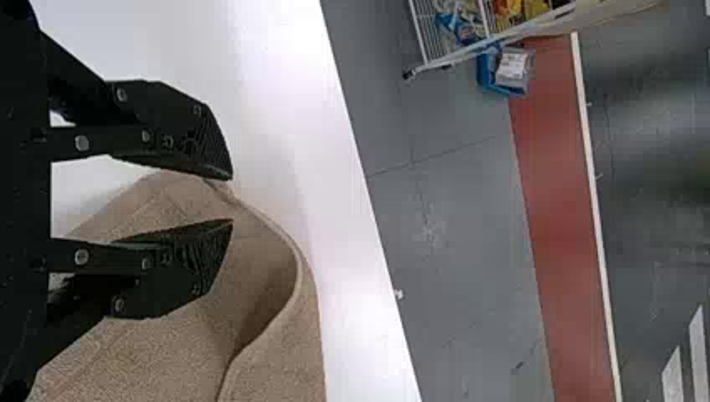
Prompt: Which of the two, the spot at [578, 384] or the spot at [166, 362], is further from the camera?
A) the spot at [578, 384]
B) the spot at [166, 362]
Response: A

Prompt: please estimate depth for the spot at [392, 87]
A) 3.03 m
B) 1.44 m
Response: B

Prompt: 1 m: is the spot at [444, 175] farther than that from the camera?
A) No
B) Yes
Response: B

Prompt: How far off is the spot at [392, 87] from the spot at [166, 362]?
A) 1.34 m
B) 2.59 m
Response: A

